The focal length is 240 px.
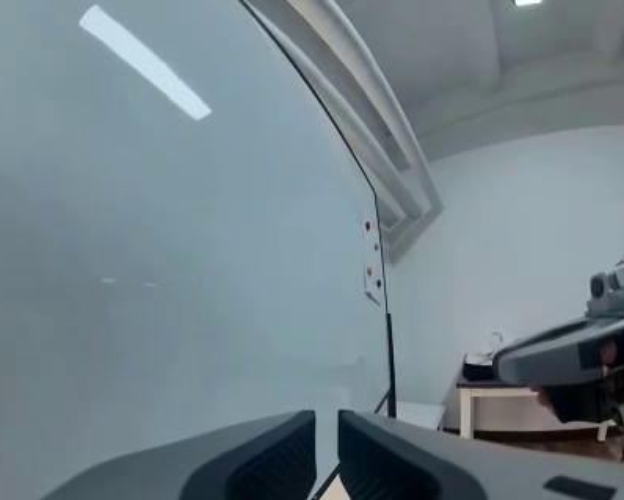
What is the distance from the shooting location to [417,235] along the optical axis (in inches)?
78.67

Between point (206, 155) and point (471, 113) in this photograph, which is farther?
point (471, 113)

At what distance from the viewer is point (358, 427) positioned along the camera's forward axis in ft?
0.257

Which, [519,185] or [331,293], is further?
[519,185]

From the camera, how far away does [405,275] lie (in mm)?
1978

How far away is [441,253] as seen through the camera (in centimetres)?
183.5

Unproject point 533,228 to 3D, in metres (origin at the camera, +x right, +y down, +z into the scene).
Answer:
(1.674, -0.247, 1.424)

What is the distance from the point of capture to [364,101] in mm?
2077

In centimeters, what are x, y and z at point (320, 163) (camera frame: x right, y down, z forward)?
(1.9, -20.3, 55.5)

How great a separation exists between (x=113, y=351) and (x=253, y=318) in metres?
0.154

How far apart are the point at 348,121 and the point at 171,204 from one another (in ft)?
3.491

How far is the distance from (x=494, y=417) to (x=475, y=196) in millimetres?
1818

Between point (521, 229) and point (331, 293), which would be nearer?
point (331, 293)

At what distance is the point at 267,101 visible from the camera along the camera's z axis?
0.392m

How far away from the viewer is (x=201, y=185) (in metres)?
0.238

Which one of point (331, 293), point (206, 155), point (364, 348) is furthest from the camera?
point (364, 348)

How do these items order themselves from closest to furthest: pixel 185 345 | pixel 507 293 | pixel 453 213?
pixel 185 345 → pixel 507 293 → pixel 453 213

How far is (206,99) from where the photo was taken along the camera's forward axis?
0.263 m

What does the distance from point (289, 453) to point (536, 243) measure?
2.152 m

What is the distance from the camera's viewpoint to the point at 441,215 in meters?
1.904

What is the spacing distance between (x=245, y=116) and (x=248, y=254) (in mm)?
206

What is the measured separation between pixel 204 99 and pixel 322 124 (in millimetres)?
422

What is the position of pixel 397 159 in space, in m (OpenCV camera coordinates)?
(0.846, -0.940, 2.312)
